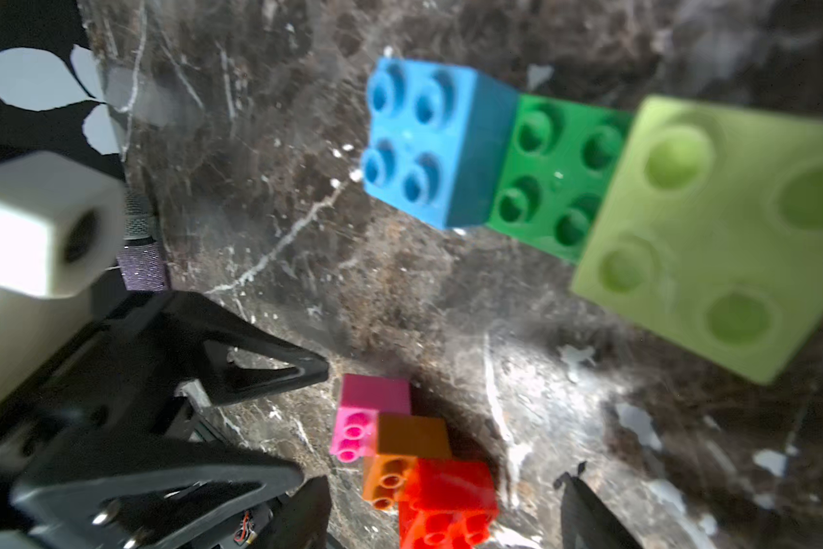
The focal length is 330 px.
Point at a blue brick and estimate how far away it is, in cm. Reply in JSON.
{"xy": [441, 109], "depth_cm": 7.0}
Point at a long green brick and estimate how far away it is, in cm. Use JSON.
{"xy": [751, 207], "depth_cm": 4.4}
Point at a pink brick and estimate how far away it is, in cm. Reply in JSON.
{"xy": [372, 395], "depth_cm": 15.2}
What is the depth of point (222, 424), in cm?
42.0
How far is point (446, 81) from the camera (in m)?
0.071
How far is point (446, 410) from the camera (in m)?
0.150
